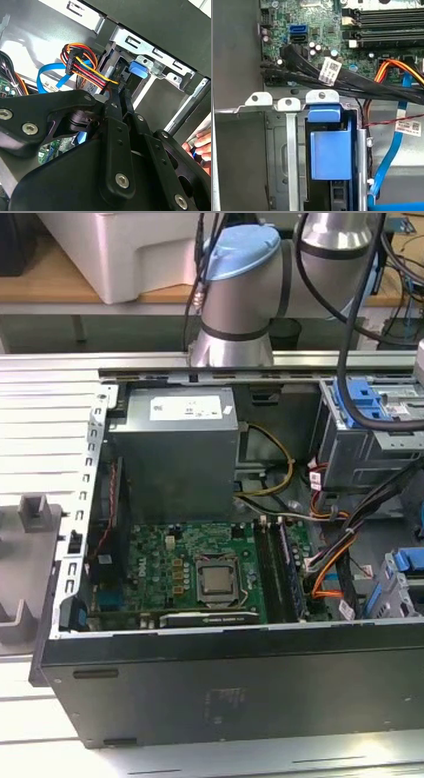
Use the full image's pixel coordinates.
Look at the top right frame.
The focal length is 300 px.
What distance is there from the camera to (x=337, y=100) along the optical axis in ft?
0.509

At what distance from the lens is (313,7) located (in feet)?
0.987

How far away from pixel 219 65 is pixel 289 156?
88 millimetres

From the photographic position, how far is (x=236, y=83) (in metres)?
0.240

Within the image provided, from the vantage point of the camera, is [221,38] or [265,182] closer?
[221,38]

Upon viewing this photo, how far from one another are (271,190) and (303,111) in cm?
18.3

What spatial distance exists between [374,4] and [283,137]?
0.529 ft

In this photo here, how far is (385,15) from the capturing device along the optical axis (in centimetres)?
28.7

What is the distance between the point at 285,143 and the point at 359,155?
0.164m

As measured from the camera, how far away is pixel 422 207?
19.4 centimetres

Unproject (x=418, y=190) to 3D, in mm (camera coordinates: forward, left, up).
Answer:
(306, -106, -90)

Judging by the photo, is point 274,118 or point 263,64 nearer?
point 263,64

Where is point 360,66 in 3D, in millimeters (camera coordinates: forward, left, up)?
(293, -40, 37)

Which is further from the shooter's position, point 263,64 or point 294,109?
point 263,64

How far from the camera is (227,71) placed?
0.740 feet

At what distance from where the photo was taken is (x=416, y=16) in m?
0.283

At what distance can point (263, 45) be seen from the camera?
0.305m
